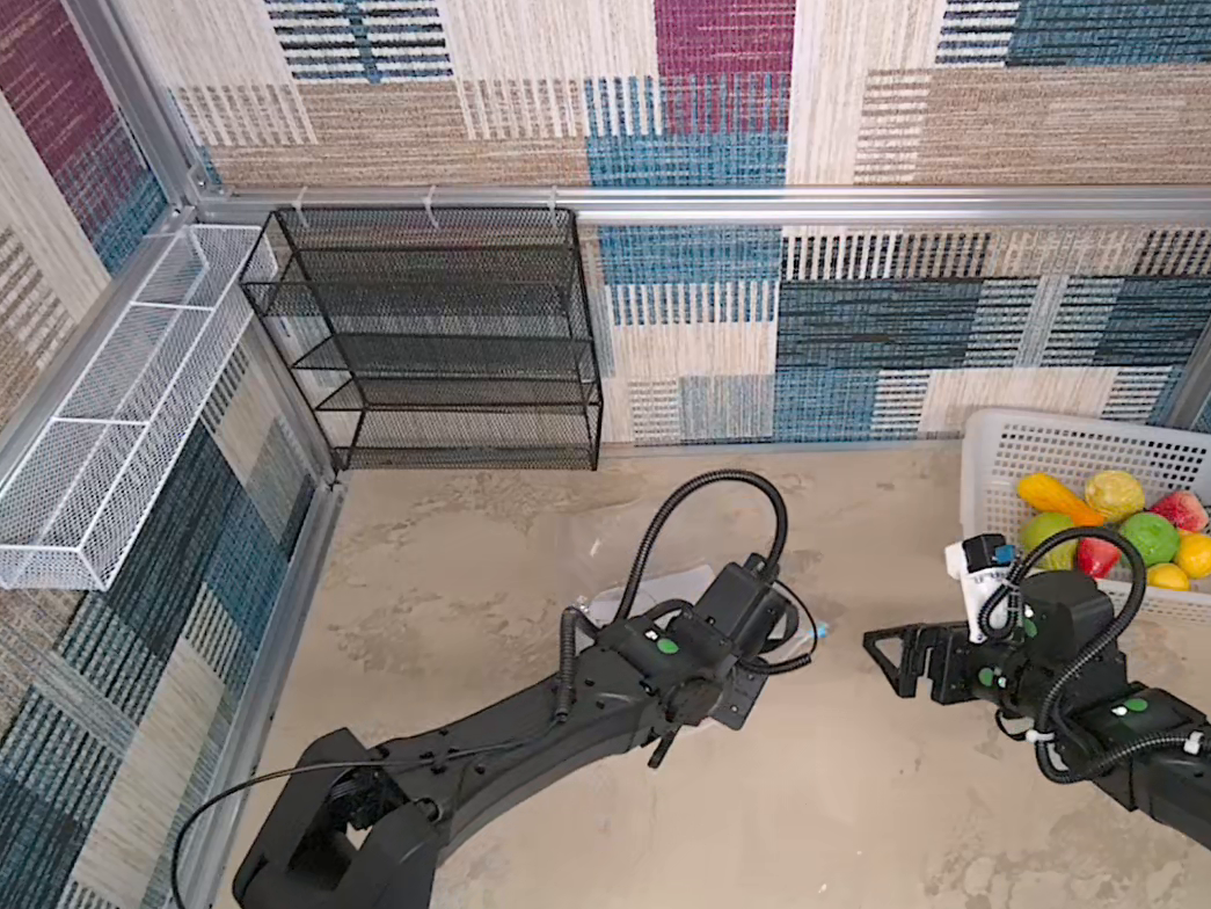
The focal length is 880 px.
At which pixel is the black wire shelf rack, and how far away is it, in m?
(420, 337), 1.115 m
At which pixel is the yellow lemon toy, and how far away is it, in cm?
(1198, 554), 104.2 cm
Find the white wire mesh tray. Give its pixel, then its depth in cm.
(77, 506), 71.9 cm
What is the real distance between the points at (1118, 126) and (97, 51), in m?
0.998
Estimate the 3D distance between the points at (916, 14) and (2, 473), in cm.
87.1
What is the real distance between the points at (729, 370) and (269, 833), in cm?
83.1
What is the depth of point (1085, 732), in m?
0.633
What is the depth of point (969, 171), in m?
0.957
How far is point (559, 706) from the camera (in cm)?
54.5
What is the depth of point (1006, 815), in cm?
90.3
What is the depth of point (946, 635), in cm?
74.6
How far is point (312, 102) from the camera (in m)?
0.880
